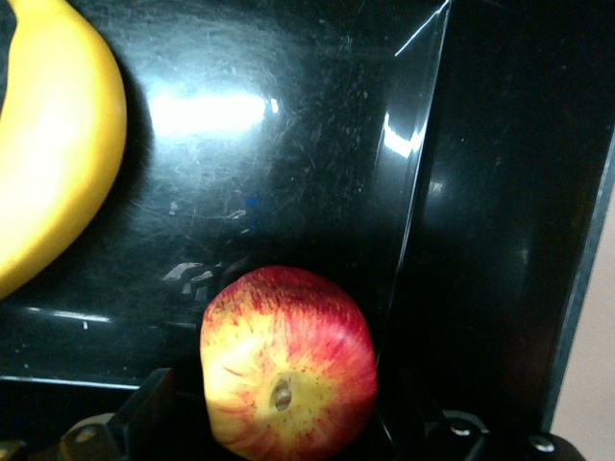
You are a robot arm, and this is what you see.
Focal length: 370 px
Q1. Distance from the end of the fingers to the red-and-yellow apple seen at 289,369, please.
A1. 4.2 centimeters

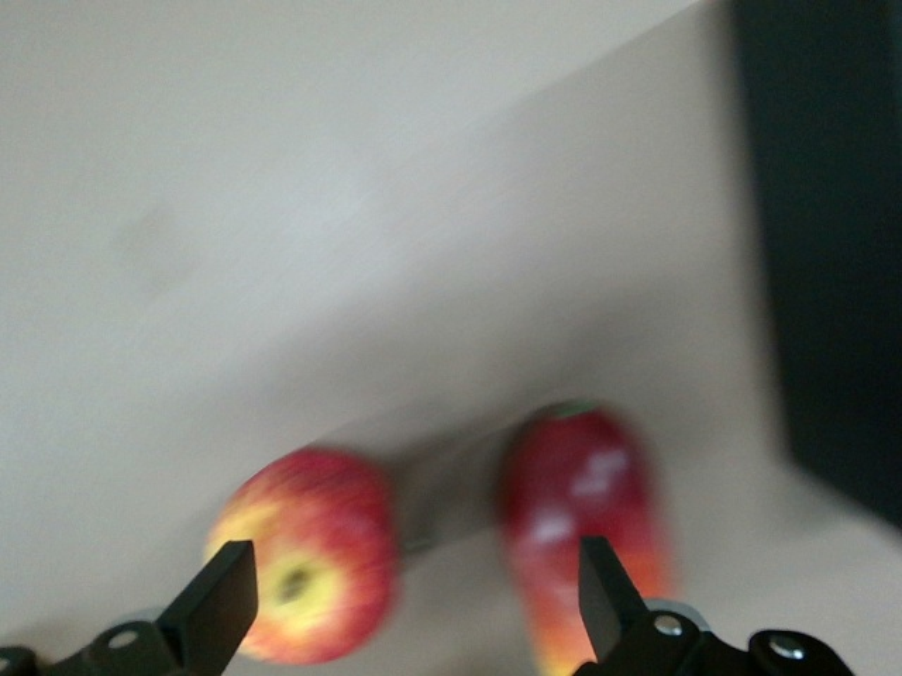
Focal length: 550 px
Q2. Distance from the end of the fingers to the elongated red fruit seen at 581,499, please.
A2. 6.4 centimeters

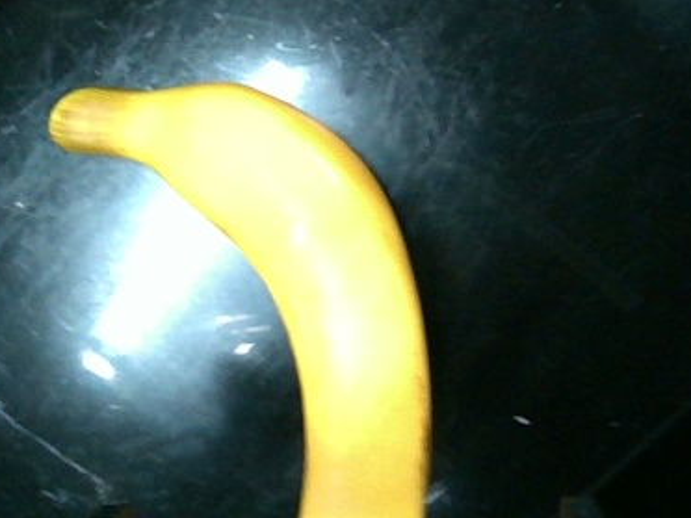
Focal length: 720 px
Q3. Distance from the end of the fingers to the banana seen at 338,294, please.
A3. 5.1 centimeters

